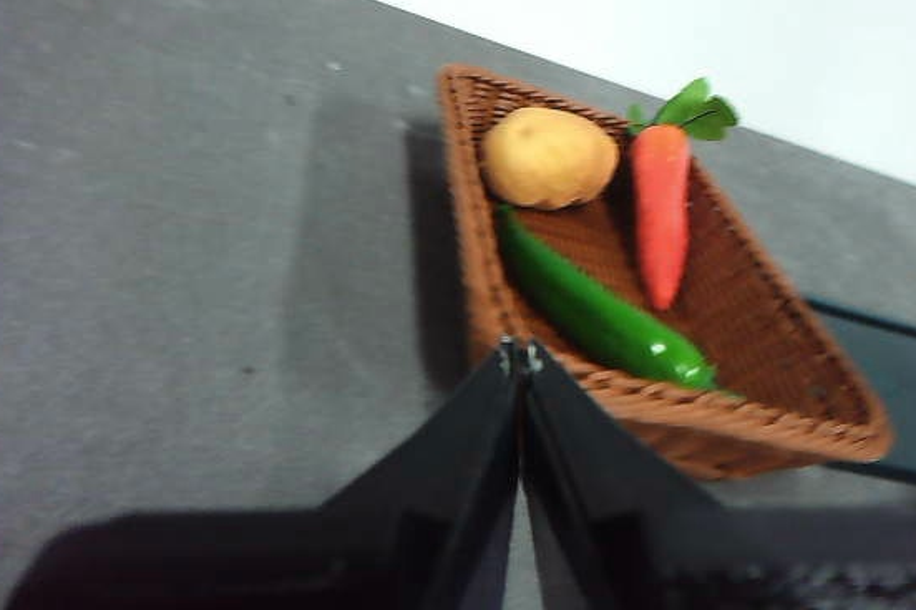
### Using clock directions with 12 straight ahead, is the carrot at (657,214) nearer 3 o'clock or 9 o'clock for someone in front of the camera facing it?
9 o'clock

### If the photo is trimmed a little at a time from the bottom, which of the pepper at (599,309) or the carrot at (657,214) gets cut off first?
the pepper

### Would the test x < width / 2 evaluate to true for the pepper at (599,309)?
no

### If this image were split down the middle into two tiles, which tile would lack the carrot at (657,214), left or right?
left

